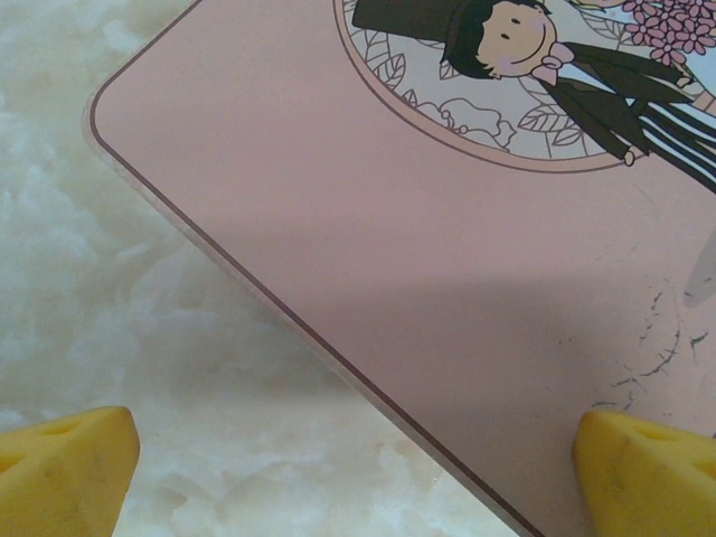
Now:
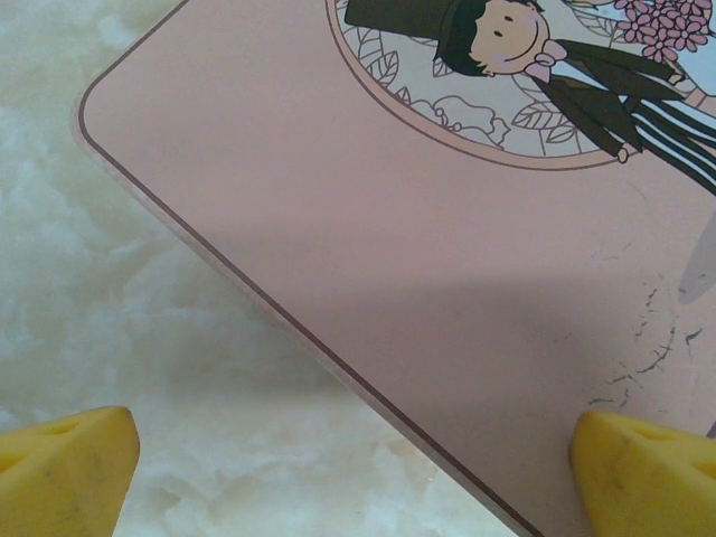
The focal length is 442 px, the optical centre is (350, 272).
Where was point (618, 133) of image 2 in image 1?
[624, 136]
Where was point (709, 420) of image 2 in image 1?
[714, 423]
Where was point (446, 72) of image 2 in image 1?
[453, 74]
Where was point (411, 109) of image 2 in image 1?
[417, 111]
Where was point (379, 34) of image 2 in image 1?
[386, 36]
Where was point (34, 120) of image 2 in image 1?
[41, 124]
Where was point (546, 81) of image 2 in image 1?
[553, 83]
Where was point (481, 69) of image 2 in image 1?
[488, 72]
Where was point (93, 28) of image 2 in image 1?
[99, 33]
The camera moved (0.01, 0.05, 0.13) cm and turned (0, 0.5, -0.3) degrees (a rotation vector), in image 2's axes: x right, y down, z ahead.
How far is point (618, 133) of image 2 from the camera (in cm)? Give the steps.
Same point in image 1: (624, 136)
Lens distortion: small
Corrected for the turn = (624, 136) rotated by (0, -0.5, 0.3) degrees = (619, 138)
Parallax in y = 138 - 133 = 5 px, too small to triangulate
Estimated depth ≈ 10.5 cm
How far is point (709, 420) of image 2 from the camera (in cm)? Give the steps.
Same point in image 1: (714, 423)
Lens distortion: small
Corrected for the turn = (714, 423) rotated by (0, -0.5, 0.3) degrees = (707, 424)
Parallax in y = 424 - 420 = 4 px, too small to triangulate
Estimated depth ≈ 8.7 cm
